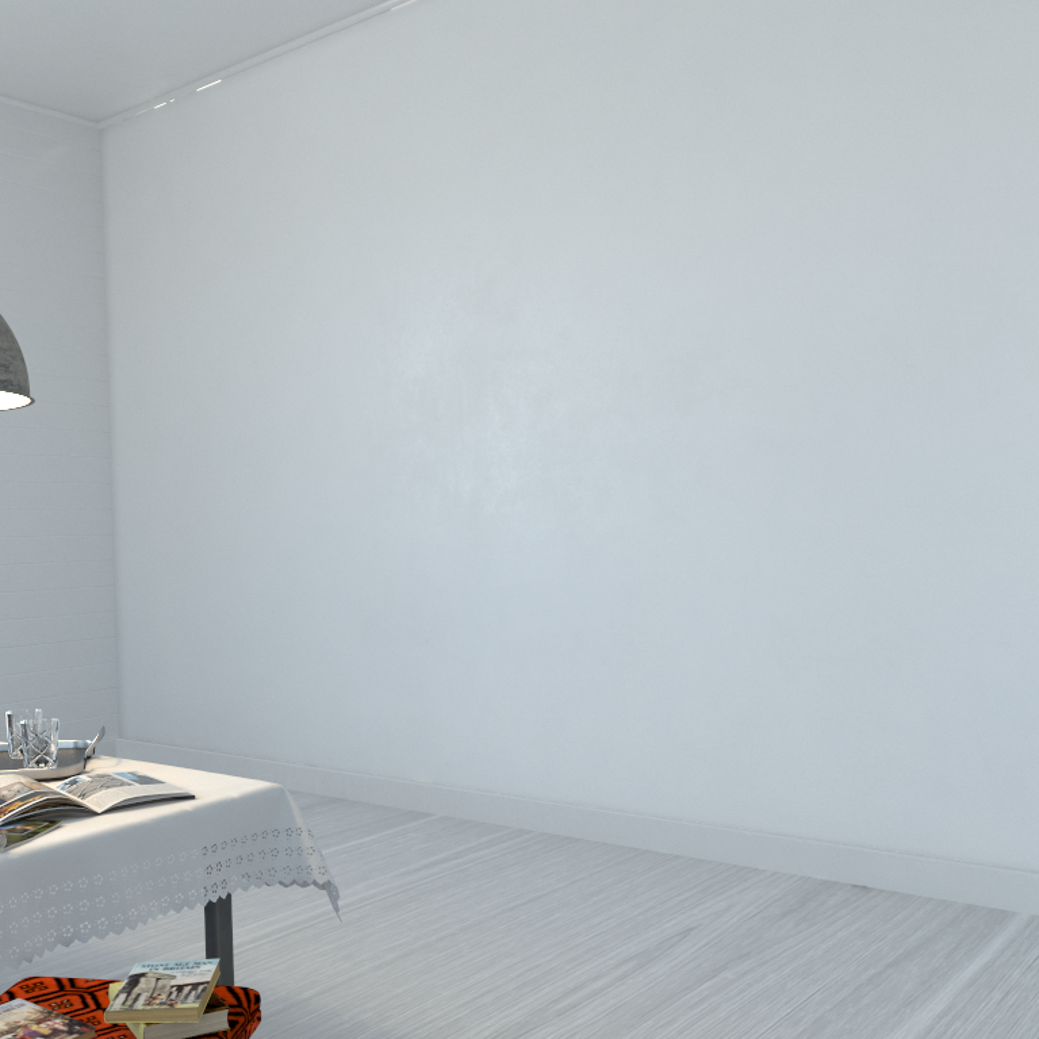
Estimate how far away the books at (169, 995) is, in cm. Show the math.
Edges: (112, 998), (211, 994)
Actual size ≈ 14.6 cm
Apparent size = √((211 − 112)² + (998 − 994)²) = 99 px
Focal length ≈ 1200 px
Depth = focal length × actual size ÷ apparent size = 1200 × 14.6 ÷ 99 = 177.0 cm
